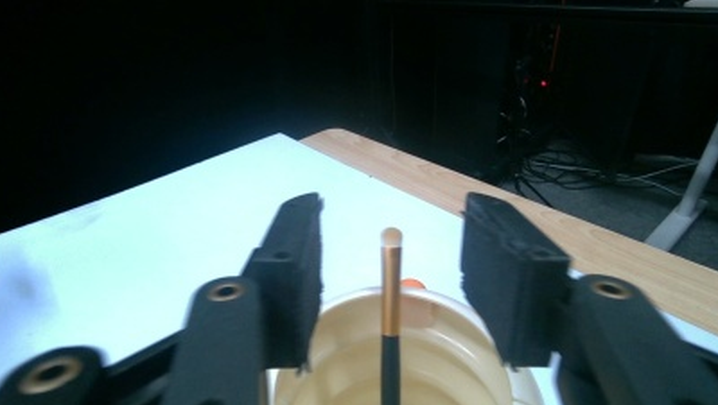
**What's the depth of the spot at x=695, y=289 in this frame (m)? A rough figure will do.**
About 0.31 meters from the camera.

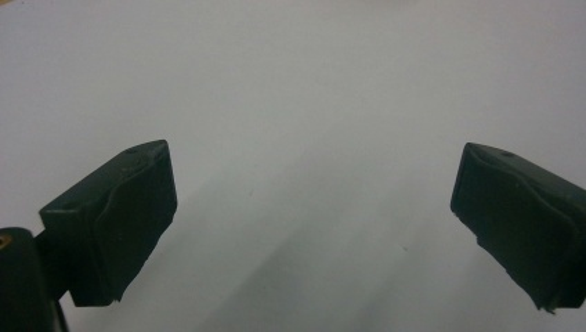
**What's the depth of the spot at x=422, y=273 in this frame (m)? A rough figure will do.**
About 0.12 meters from the camera.

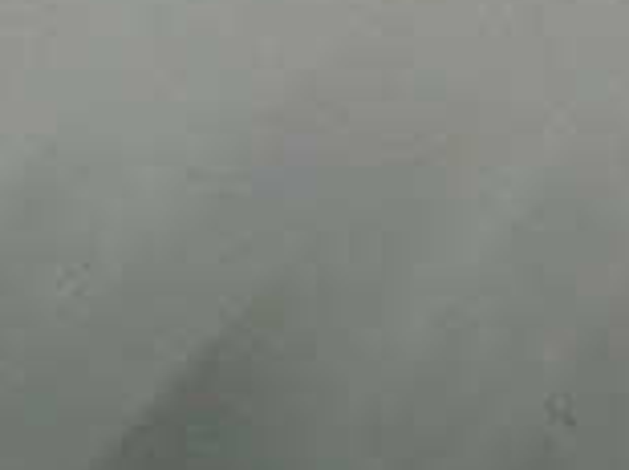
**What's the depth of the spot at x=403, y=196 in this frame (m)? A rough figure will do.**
About 0.14 meters from the camera.

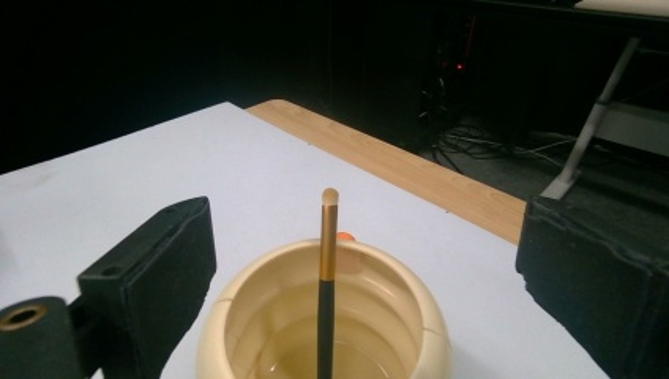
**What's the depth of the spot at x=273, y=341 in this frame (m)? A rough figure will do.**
About 0.20 meters from the camera.

